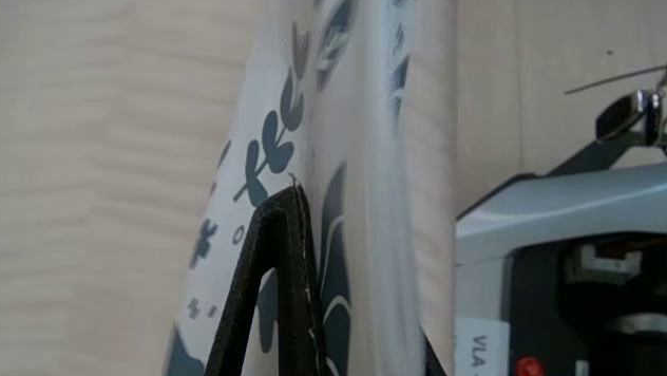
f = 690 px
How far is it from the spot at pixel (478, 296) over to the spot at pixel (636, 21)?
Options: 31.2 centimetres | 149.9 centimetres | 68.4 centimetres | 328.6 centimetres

68.4 centimetres

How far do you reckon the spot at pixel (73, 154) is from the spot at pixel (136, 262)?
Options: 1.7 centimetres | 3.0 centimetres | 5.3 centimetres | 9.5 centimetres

5.3 centimetres

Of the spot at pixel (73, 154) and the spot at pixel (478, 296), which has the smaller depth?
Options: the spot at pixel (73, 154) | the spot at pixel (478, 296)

the spot at pixel (73, 154)

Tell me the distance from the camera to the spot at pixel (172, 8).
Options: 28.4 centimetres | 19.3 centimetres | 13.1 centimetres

28.4 centimetres

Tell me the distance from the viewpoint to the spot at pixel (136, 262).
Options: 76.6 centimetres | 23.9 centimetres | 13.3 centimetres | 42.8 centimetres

23.9 centimetres

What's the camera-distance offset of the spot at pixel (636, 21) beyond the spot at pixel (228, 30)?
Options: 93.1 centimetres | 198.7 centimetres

93.1 centimetres

